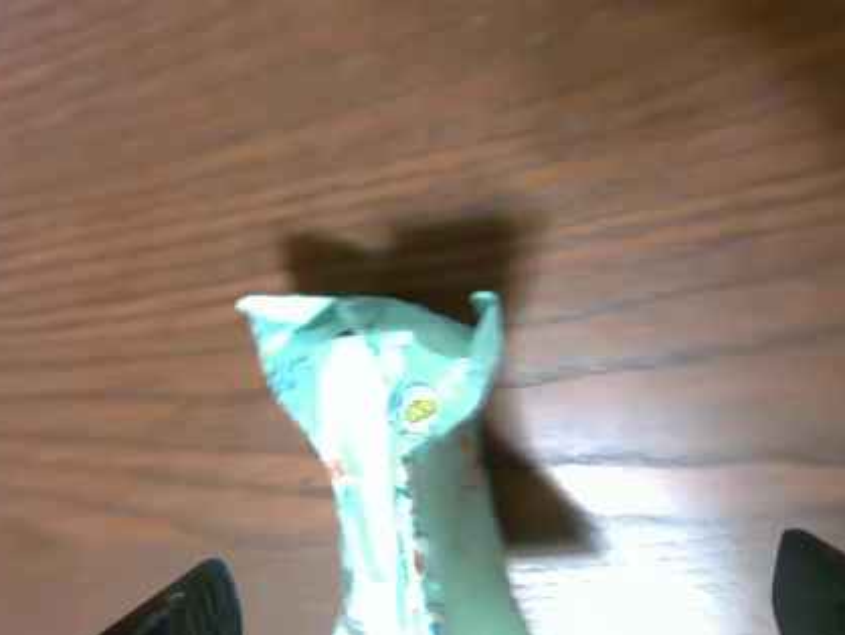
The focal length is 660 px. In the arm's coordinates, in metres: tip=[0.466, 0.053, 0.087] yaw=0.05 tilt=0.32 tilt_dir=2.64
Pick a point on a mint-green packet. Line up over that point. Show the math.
Mint-green packet: at (379, 371)
Going straight down, the gripper lands at: (582, 400)
Offset right in the picture ≈ -0.042 m
Offset up in the picture ≈ 0.016 m
Picture right, in the arm's axes = (cos(yaw), sin(yaw)) = (cos(0.05), sin(0.05)) = (0.999, 0.050)
Picture up, in the arm's axes = (-sin(yaw), cos(yaw)) = (-0.050, 0.999)
Move = offset right × picture right + offset up × picture up = -0.042 × (0.999, 0.050) + 0.016 × (-0.050, 0.999) = (-0.043, 0.014) m
New position = tip + move = (0.466, 0.053) + (-0.043, 0.014) = (0.423, 0.067) m
Distance to move = √((-0.043)² + 0.014²) = 0.045 m
Lined up already (within 0.02 m)? 0.045 ≥ 0.02, so no
